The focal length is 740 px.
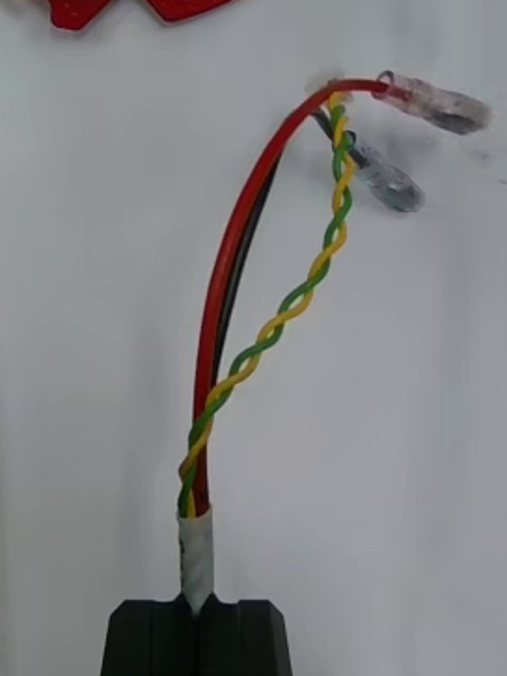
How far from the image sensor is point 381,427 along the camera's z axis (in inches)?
6.45

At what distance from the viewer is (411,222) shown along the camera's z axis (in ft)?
0.491

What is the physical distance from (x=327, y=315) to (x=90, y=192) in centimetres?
5.5

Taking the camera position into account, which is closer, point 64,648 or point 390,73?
point 390,73

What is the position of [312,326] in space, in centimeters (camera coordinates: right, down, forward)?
(1.2, -0.3, 15.6)

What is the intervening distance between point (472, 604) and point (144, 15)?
148 mm

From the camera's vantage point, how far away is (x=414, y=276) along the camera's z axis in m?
0.153

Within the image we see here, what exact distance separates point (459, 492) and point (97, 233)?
0.097 m

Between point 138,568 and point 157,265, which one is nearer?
point 157,265

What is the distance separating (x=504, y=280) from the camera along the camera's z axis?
15.4 centimetres

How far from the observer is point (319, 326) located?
15.6 centimetres

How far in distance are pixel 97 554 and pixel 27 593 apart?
0.067 feet

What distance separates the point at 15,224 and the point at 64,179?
0.014 m

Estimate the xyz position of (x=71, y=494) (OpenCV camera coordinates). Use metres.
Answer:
(-0.041, 0.035, 0.168)

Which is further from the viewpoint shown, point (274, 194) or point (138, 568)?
point (138, 568)

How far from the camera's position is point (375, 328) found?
157 mm

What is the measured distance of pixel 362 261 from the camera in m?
0.152

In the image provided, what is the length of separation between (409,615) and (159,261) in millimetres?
100

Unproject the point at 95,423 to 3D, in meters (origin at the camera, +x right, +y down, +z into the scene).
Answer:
(-0.035, 0.019, 0.163)

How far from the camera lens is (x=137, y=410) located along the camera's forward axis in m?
0.162

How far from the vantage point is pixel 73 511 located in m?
0.169
